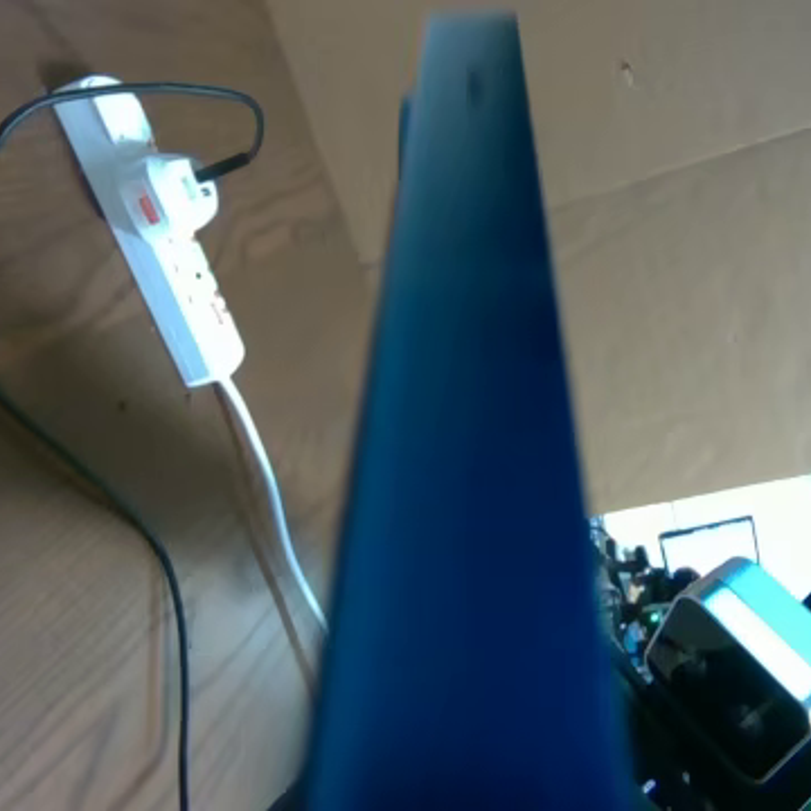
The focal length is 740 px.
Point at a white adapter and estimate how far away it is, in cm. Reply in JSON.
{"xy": [158, 203], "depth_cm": 44.6}
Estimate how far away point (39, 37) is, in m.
0.459
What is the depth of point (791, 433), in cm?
87.0
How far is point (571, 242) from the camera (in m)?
0.833
